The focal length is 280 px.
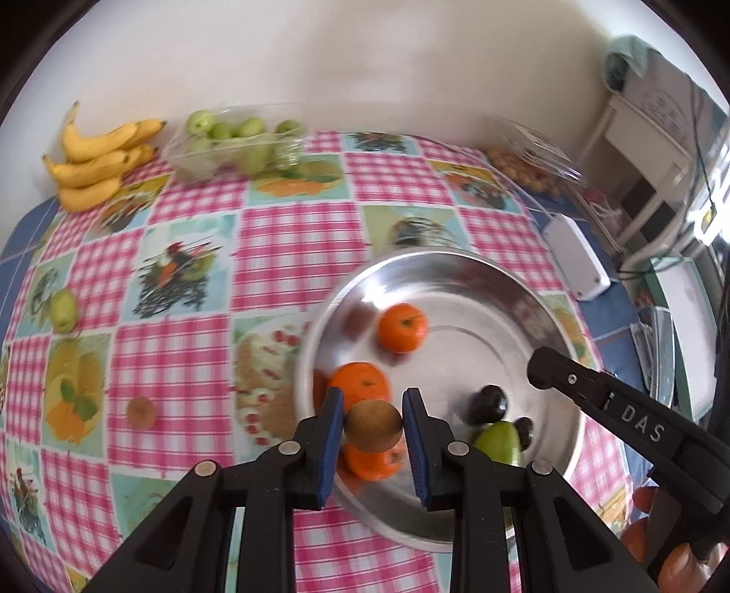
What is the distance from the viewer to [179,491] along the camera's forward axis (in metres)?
0.049

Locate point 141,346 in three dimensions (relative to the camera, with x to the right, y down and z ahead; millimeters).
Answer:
(-194, 22, 180)

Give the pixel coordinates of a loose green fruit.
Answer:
(63,310)

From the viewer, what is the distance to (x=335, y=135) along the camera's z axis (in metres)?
0.364

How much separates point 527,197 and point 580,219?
0.169m

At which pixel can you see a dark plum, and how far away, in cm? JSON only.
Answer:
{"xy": [489, 404], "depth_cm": 18.7}

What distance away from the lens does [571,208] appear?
1.356ft

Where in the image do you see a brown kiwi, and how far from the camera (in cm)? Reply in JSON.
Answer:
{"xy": [373, 427], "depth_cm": 10.9}

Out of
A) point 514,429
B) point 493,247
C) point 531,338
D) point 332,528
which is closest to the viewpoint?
point 332,528

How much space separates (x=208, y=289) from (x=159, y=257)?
0.081 metres

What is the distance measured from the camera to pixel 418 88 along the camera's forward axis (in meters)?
0.328

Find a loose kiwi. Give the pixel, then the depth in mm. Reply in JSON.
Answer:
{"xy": [142, 412], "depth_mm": 142}

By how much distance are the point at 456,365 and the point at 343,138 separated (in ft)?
1.190

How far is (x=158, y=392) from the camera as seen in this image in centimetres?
16.8

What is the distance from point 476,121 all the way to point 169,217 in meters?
0.500

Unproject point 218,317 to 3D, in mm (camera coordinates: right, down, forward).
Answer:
(-124, -3, 205)

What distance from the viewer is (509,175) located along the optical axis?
0.381m

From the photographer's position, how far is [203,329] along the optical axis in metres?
0.198

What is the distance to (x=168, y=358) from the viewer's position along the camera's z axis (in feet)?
0.596

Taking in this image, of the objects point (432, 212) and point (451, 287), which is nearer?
point (451, 287)

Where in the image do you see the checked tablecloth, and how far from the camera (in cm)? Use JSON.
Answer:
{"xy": [292, 237], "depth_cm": 25.3}

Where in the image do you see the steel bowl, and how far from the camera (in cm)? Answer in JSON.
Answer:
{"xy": [479, 283], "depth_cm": 24.4}

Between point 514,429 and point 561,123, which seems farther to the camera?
point 561,123
